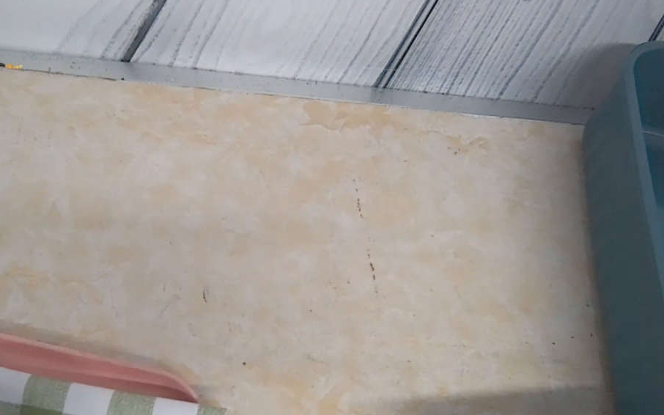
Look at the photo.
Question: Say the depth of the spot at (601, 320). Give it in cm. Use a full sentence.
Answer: Looking through the camera, the spot at (601, 320) is about 40.1 cm away.

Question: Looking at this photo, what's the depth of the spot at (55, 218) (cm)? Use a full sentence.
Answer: The distance from the camera to the spot at (55, 218) is 31.5 cm.

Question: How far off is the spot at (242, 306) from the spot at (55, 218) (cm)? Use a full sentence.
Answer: From the spot at (55, 218) to the spot at (242, 306) it is 14.3 cm.

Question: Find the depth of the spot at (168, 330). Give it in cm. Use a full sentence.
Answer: The spot at (168, 330) lies at roughly 29.6 cm from the camera.

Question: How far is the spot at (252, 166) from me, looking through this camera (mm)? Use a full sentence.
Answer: The distance from the camera to the spot at (252, 166) is 388 mm.

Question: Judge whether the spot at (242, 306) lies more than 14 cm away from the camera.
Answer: yep

